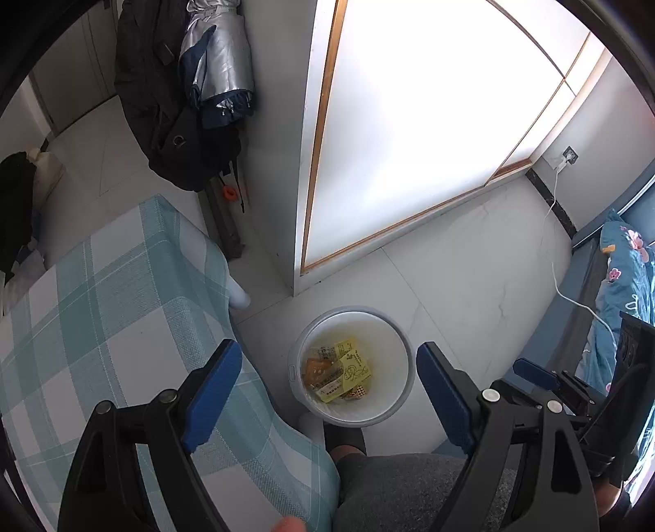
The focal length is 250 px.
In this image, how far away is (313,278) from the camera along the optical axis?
60.9 centimetres

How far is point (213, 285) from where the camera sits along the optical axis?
33.8cm

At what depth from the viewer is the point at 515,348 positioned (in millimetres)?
666

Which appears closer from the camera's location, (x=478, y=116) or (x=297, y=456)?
(x=297, y=456)

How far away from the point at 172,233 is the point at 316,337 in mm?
316

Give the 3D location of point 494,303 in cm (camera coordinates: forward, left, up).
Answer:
(72.1, -57.2, -8.3)

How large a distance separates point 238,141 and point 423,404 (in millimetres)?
725

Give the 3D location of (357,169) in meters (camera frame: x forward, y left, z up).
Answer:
(0.312, -0.041, 0.146)

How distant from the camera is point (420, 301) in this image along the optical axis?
686mm

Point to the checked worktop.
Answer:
(102, 319)

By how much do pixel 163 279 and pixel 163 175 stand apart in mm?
272

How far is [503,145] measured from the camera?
51.4 cm

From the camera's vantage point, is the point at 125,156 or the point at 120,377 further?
the point at 125,156

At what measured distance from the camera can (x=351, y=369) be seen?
0.520m

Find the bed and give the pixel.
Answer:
(626,270)

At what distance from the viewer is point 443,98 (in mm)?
249

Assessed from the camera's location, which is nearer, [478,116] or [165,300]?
[165,300]

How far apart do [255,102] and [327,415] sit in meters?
0.451

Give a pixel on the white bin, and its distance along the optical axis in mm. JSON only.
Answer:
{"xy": [395, 405], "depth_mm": 351}

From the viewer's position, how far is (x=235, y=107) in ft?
0.753
